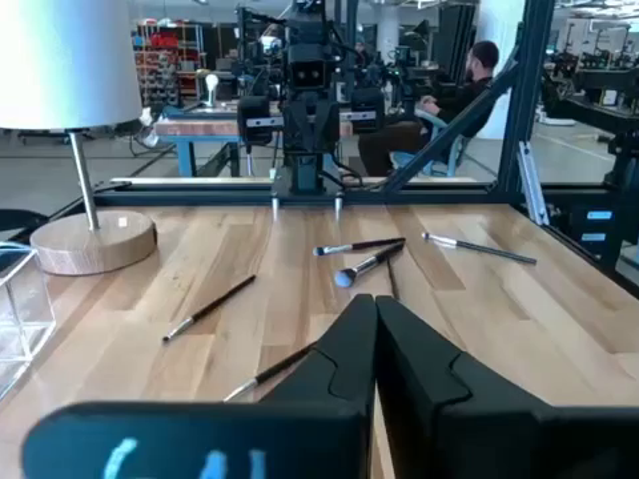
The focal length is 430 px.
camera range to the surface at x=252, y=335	403 millimetres
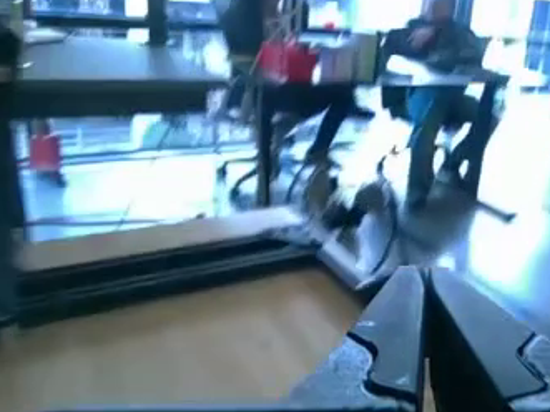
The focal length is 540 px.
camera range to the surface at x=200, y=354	503 millimetres
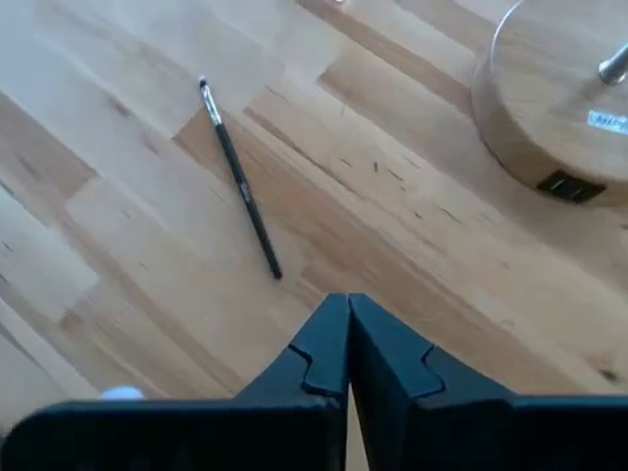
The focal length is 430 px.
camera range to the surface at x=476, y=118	273 millimetres
